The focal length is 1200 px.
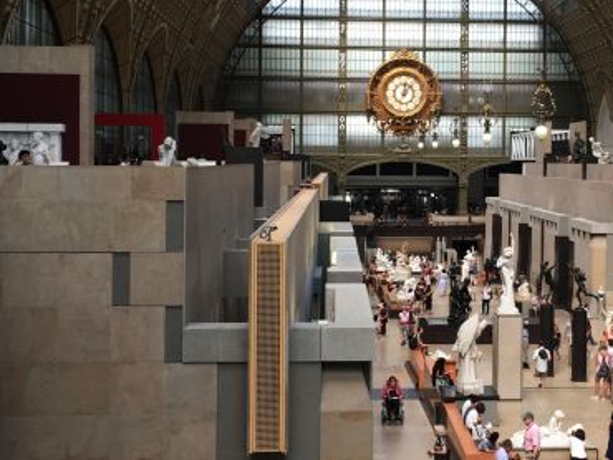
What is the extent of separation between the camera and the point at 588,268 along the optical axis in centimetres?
3217

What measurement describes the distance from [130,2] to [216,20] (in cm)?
1797

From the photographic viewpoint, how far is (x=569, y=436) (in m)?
18.4

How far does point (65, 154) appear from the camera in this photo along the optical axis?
18615 mm

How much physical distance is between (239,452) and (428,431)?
9720 mm

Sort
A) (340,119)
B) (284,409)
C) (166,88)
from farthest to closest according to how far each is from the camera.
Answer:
1. (340,119)
2. (166,88)
3. (284,409)

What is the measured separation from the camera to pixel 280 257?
10.8 m

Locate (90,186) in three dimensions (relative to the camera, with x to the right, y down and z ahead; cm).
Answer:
(-203, -42, 1165)

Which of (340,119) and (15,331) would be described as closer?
(15,331)

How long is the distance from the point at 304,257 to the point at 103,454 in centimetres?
814

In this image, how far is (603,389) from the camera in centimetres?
2343

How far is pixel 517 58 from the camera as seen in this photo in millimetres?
70722

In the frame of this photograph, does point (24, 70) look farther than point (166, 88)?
No

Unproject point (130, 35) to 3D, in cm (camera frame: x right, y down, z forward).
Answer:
(-613, -683, 4274)

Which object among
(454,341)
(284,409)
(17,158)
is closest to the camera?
(284,409)

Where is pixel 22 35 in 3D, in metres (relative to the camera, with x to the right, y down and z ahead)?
(-7.29, -5.05, 31.88)

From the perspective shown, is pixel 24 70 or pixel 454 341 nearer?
pixel 24 70

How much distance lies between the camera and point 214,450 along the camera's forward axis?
11.7 meters

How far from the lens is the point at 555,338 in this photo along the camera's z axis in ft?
91.7

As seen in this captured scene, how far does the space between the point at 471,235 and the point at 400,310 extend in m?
25.2

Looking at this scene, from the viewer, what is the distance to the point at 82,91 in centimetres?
1880

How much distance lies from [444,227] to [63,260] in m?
48.4

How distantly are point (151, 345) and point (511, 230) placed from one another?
122 ft
